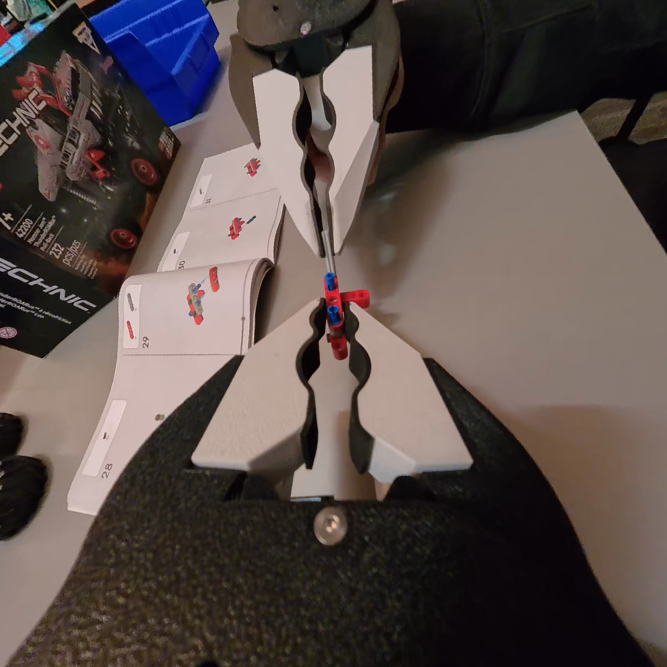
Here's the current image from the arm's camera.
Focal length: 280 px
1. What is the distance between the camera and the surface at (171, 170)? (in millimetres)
approx. 370 millimetres
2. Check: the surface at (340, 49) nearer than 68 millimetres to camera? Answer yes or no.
no
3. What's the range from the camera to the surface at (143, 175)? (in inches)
approx. 13 inches
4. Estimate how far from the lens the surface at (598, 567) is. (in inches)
approx. 4 inches
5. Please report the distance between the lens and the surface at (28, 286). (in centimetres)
approx. 24 centimetres
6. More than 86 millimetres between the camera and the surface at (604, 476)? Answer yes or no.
yes
